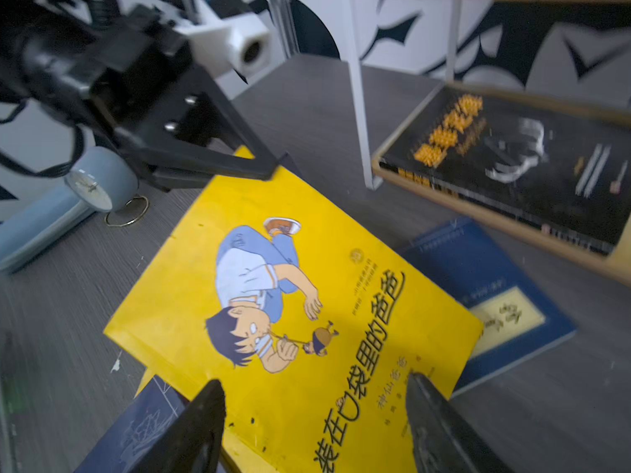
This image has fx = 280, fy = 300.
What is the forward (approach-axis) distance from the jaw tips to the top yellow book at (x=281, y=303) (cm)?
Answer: 7.1 centimeters from the fingertips.
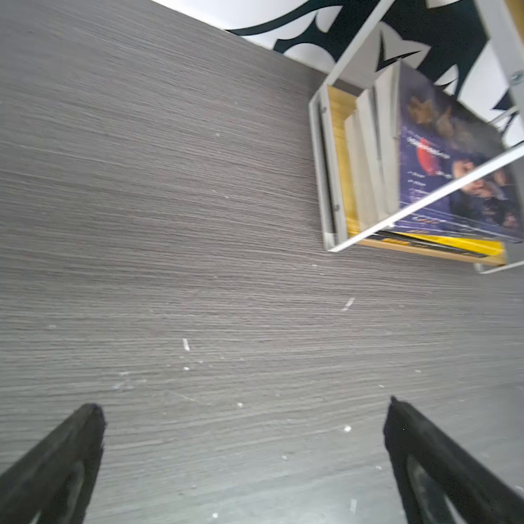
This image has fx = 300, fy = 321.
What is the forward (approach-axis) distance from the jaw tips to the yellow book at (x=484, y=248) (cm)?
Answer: 26.8 centimeters from the fingertips.
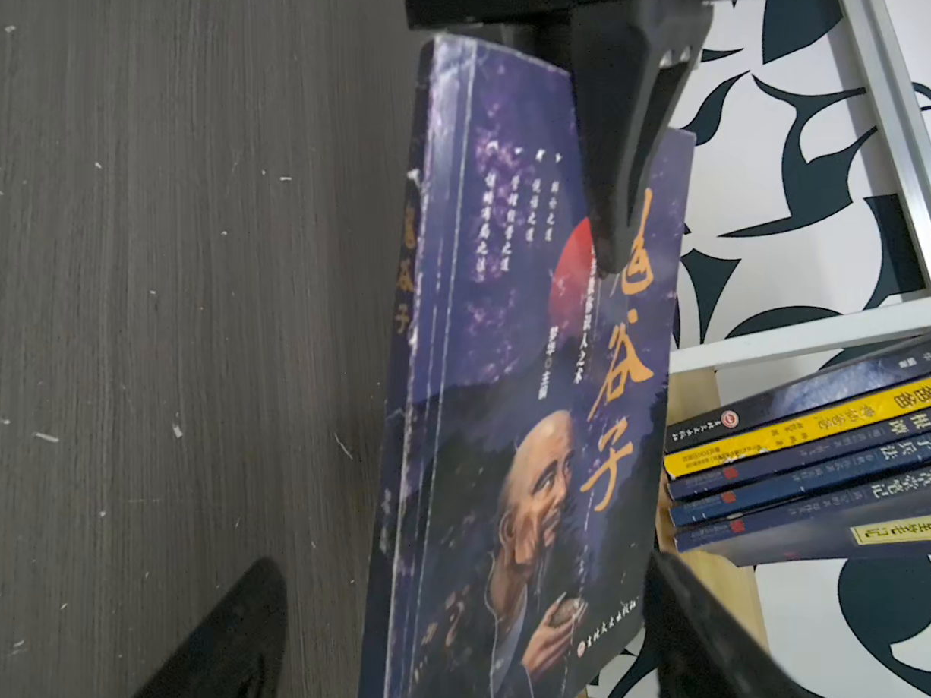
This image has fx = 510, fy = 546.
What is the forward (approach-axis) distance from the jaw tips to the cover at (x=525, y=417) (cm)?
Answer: 5.0 centimeters from the fingertips.
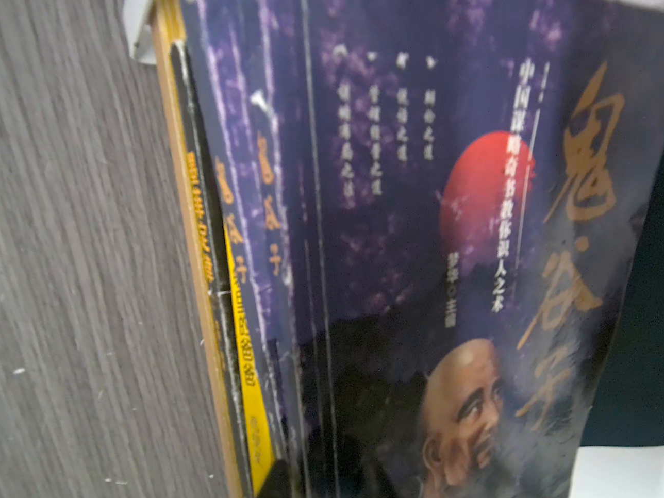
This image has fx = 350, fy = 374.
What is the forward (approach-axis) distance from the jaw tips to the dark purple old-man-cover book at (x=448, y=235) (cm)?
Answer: 1.6 centimeters from the fingertips.
